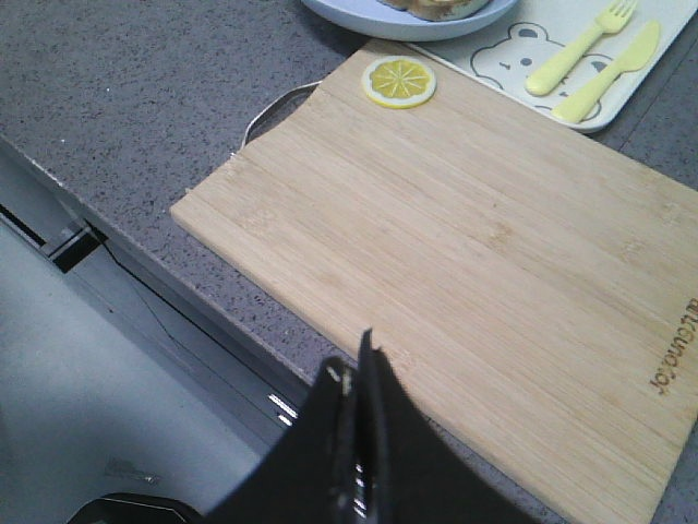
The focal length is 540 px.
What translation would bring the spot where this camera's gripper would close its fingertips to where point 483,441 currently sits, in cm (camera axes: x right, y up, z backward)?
(7.0, -7.0, -17.0)

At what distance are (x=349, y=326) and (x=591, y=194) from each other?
193 millimetres

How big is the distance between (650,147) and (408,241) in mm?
216

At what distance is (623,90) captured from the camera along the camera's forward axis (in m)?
0.440

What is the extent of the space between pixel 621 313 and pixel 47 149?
0.415 m

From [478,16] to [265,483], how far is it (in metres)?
0.441

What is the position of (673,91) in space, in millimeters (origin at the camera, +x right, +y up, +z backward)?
(271, 131, -448)

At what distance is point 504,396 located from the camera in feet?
0.978

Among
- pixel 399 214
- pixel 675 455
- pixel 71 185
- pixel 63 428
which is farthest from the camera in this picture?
pixel 63 428

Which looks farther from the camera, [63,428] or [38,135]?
[63,428]

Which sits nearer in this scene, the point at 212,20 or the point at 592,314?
the point at 592,314

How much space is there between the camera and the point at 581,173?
1.249ft

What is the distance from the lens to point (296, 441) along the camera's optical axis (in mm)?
80

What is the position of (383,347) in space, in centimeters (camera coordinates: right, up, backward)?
(2.2, -5.7, -31.3)

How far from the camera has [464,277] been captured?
337 millimetres

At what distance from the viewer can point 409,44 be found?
17.85 inches

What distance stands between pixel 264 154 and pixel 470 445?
23.6cm

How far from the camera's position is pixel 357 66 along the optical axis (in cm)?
43.7

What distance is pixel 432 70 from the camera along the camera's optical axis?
1.424 ft

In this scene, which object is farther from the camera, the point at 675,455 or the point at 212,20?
the point at 212,20

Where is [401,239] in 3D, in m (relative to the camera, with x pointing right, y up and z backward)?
(0.037, 0.006, -0.351)

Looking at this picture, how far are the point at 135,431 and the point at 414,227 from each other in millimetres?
822

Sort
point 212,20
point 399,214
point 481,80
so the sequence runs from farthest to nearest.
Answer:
point 212,20
point 481,80
point 399,214

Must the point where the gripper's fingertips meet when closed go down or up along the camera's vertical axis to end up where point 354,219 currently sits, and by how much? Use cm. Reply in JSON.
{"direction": "up", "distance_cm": 5.2}

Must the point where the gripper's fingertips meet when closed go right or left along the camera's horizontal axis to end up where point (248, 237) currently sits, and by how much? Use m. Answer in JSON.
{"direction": "left", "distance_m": 0.067}

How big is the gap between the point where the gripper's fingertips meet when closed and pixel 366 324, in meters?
0.205

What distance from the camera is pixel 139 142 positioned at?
413 mm
